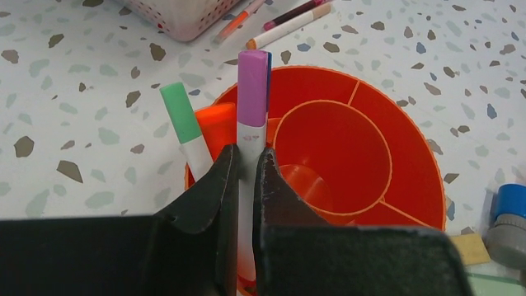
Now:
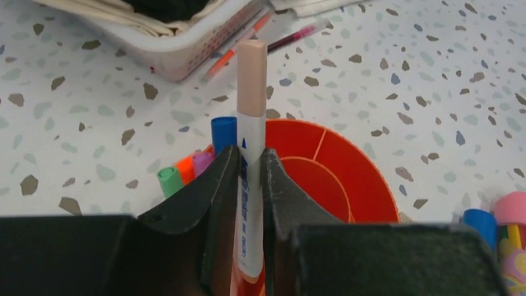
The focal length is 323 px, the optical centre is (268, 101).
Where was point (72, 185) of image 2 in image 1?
[72, 148]
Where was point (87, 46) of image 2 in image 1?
[89, 3]
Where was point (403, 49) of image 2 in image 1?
[428, 17]
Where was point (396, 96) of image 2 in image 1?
[422, 65]
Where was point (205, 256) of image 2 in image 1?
on the gripper
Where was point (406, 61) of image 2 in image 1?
[432, 30]
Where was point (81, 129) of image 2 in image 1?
[81, 90]
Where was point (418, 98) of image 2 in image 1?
[445, 69]
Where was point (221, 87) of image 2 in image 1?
[234, 50]
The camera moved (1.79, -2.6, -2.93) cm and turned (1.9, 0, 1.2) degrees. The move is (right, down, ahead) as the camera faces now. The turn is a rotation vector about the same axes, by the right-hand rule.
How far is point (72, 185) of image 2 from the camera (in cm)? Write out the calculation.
In image 1: (72, 148)
Lens distortion: small
Corrected for the turn = (72, 148) rotated by (-1.9, 0, -1.2) degrees = (72, 163)
Shift in y = 163 − 185 = -22 px
Pixels from centre = 163 − 101 = 62 px
Depth = (focal length × move down − pixels from centre × move ahead) / shift = (323 × (-2.6) − 62 × (-2.93)) / (-22) = (-839.8 − (-181.66)) / (-22) = -658.14 / (-22) = 29.9 cm
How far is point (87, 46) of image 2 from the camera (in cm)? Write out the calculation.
In image 1: (89, 3)
Lens distortion: small
Corrected for the turn = (89, 3) rotated by (-1.9, 0, -1.2) degrees = (89, 18)
Shift in y = 18 − 46 = -28 px
Pixels from centre = 18 − 101 = -83 px
Depth = (focal length × move down − pixels from centre × move ahead) / shift = (323 × (-2.6) − (-83) × (-2.93)) / (-28) = (-839.8 − 243.19) / (-28) = -1082.99 / (-28) = 38.7 cm
